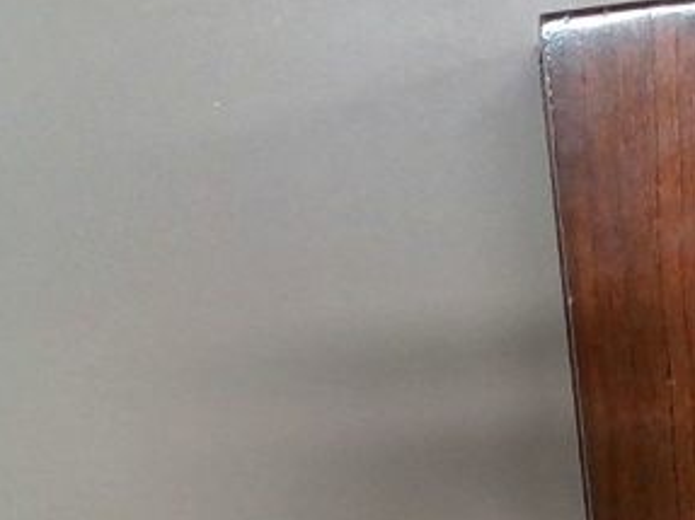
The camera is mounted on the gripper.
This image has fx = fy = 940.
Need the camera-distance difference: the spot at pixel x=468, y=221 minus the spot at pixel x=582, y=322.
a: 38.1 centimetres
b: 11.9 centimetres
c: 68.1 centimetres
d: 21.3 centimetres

d: 21.3 centimetres

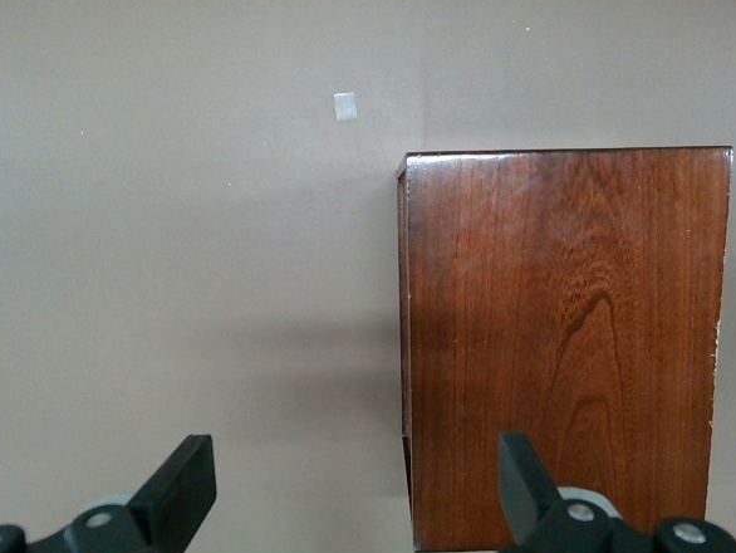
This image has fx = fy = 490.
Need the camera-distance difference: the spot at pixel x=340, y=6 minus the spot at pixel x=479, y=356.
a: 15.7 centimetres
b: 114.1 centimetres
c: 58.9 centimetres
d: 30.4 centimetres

a: 15.7 centimetres

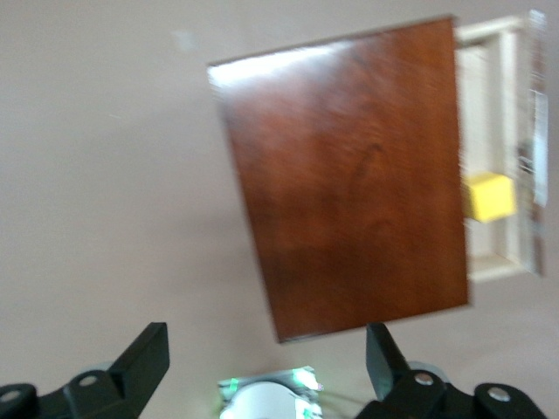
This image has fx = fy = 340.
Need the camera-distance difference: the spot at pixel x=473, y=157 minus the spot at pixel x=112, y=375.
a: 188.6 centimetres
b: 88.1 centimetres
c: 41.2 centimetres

c: 41.2 centimetres

